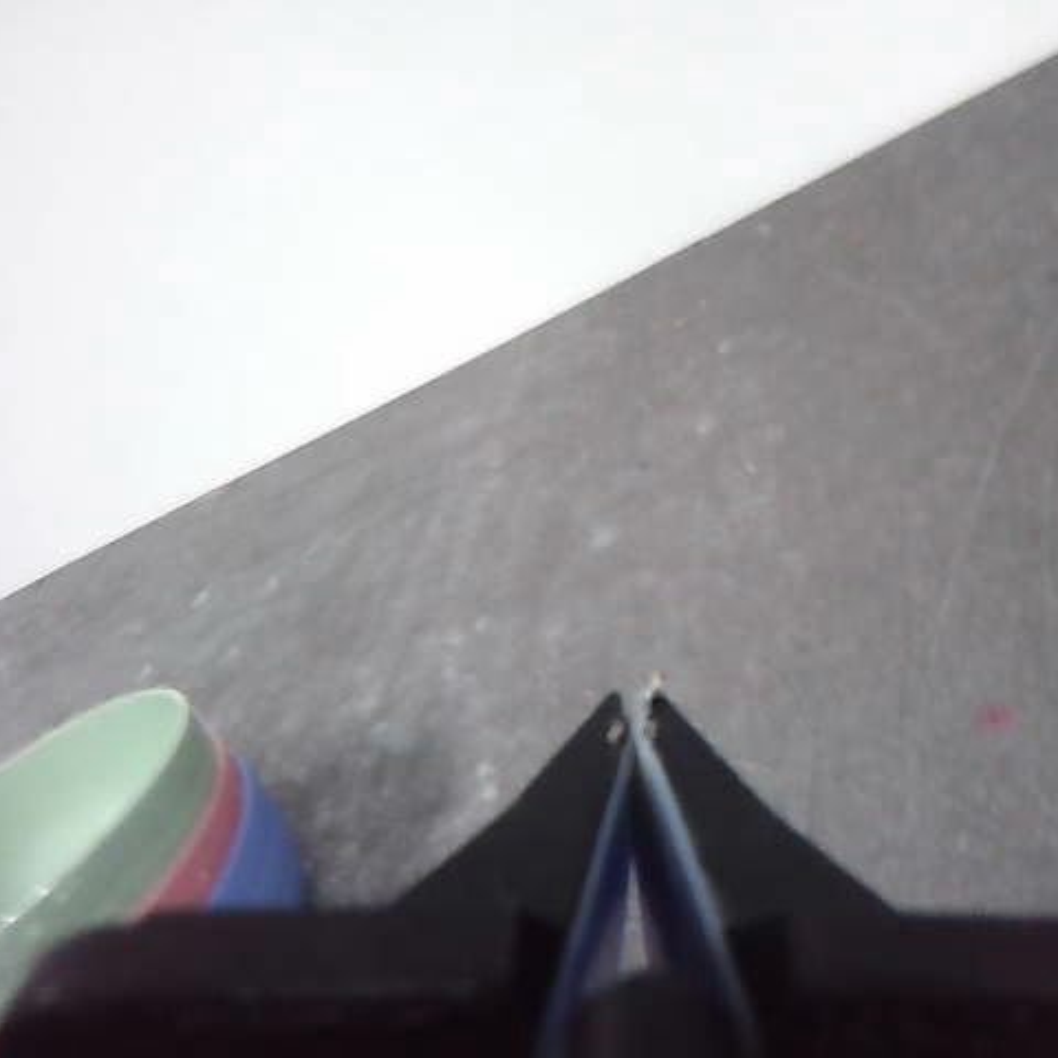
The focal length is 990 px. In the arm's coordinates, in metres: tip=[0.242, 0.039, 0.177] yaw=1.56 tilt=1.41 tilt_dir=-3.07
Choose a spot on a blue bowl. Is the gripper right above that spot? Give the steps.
Blue bowl: pixel (261, 876)
Where the gripper would land: below the image
Gap right in the image ≈ -0.200 m
Gap up in the image ≈ 0.131 m
Image right, in the arm's axes = (cos(yaw), sin(yaw)) = (cos(1.56), sin(1.56)) = (0.011, 1.000)
Image up, in the arm's axes = (-sin(yaw), cos(yaw)) = (-1.000, 0.011)
Move = gap right · image right + gap up · image up = -0.200 · (0.011, 1.000) + 0.131 · (-1.000, 0.011) = (-0.133, -0.199) m
New position = tip + move = (0.242, 0.039) + (-0.133, -0.199) = (0.109, -0.160) m
Length of the move = √((-0.133)² + (-0.199)²) = 0.239 m
Lined up (within 0.02 m)? 0.239 ≥ 0.02, so no
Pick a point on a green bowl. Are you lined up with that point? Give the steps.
Green bowl: pixel (40, 854)
Where the gripper would land: below the image
Gap right in the image ≈ -0.319 m
Gap up in the image ≈ 0.176 m
Image right, in the arm's axes = (cos(yaw), sin(yaw)) = (cos(1.56), sin(1.56)) = (0.011, 1.000)
Image up, in the arm's axes = (-sin(yaw), cos(yaw)) = (-1.000, 0.011)
Move = gap right · image right + gap up · image up = -0.319 · (0.011, 1.000) + 0.176 · (-1.000, 0.011) = (-0.180, -0.317) m
New position = tip + move = (0.242, 0.039) + (-0.180, -0.317) = (0.062, -0.278) m
Length of the move = √((-0.180)² + (-0.317)²) = 0.365 m
Lined up (within 0.02 m)? 0.365 ≥ 0.02, so no
